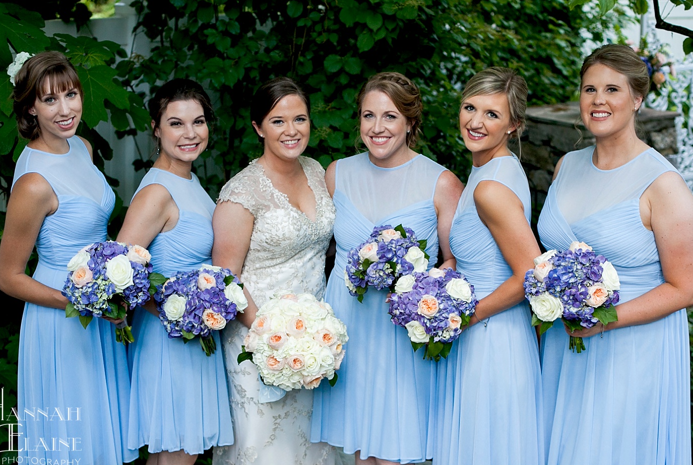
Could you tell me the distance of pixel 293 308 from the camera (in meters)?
3.22

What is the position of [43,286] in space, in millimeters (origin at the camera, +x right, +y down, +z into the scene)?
(-1372, 244, 3287)

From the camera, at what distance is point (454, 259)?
3564 millimetres

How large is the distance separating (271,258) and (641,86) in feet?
6.06

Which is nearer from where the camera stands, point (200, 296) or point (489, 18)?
point (200, 296)

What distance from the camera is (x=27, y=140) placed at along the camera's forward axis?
144 inches

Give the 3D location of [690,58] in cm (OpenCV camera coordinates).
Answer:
(377, -190, 796)

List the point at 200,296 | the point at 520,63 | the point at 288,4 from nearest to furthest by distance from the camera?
the point at 200,296 → the point at 288,4 → the point at 520,63

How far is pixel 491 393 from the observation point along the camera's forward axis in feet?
10.5

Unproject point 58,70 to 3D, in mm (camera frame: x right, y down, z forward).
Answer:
(-1313, -740, 3309)

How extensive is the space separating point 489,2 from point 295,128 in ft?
12.0

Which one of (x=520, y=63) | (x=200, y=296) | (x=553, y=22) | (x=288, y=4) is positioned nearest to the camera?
(x=200, y=296)

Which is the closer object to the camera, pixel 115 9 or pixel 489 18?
pixel 115 9

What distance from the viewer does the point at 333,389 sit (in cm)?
360

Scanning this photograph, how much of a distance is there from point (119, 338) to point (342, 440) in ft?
3.90

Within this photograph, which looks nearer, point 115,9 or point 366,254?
point 366,254

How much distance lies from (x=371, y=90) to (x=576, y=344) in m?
1.50

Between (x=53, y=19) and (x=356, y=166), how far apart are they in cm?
258

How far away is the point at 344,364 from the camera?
3.58 meters

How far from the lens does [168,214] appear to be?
337 cm

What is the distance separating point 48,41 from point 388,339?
2260 millimetres

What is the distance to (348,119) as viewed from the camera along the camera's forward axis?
4559 mm

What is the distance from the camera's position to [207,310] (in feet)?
10.2
